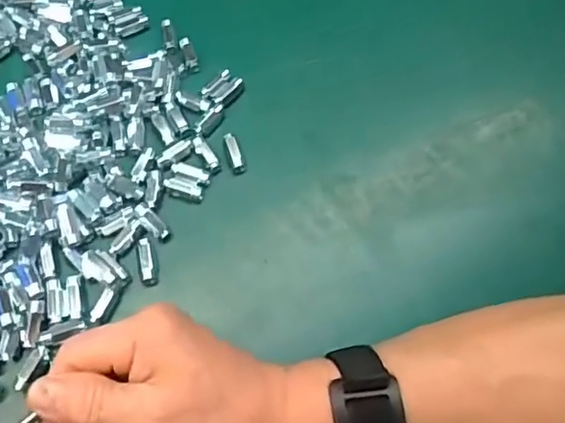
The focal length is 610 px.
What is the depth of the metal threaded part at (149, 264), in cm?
39.3
